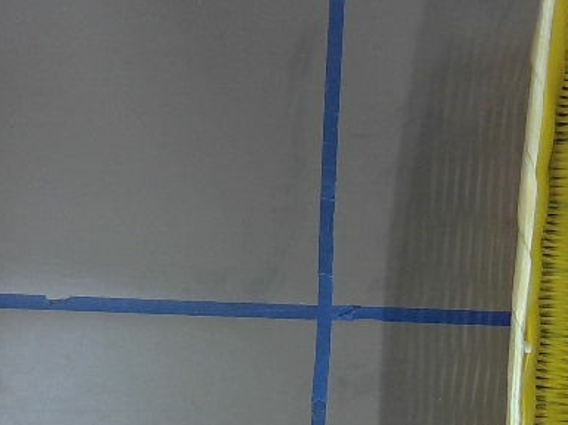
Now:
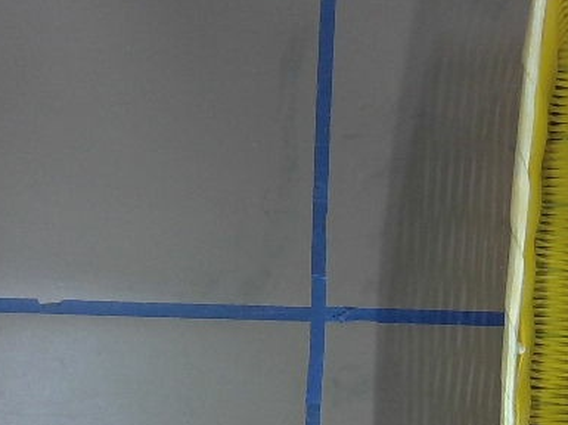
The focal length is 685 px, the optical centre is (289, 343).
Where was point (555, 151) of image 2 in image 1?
[562, 151]
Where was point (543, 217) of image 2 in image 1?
[549, 217]
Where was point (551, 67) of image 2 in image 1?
[558, 68]
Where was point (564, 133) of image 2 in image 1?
out of view
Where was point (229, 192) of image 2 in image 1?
[237, 190]
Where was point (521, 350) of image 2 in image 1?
[527, 349]
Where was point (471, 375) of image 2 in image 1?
[476, 374]
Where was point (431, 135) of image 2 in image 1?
[438, 134]
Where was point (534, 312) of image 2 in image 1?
[540, 311]
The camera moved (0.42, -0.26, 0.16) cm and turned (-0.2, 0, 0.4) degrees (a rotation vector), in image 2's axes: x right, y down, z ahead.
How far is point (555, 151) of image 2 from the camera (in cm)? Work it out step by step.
Match in image 1: (562, 151)
Lens distortion: small
With the camera's turn undone = (562, 151) rotated by (0.2, 0, -0.4) degrees = (561, 147)
Shift in x = 561 - 555 = 6 px, too small to triangulate
Depth ≈ 44.9 cm
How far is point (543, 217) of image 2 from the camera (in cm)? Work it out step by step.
Match in image 1: (549, 217)
Lens distortion: small
With the camera's turn undone = (549, 217) rotated by (0.2, 0, -0.4) degrees = (548, 213)
Shift in x = 548 - 543 = 5 px, too small to triangulate
Depth ≈ 45.1 cm
